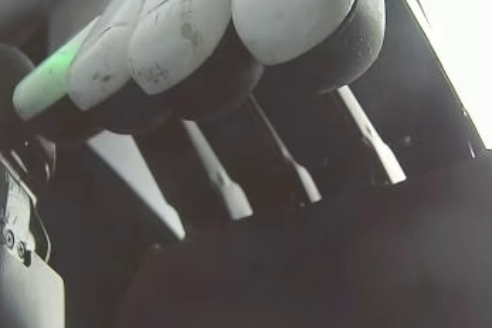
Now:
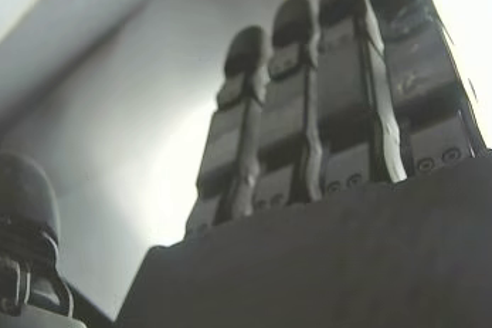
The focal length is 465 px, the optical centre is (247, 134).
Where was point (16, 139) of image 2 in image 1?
[65, 15]
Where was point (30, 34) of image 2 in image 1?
out of view
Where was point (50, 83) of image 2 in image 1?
out of view
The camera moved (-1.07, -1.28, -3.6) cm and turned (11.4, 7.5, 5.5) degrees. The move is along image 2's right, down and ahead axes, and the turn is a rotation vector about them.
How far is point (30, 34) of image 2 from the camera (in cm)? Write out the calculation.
Same point in image 1: out of view, so can't triangulate
Estimated depth ≈ 32.1 cm
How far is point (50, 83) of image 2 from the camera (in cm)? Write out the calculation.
Same point in image 1: out of view, so can't triangulate
Estimated depth ≈ 46.9 cm
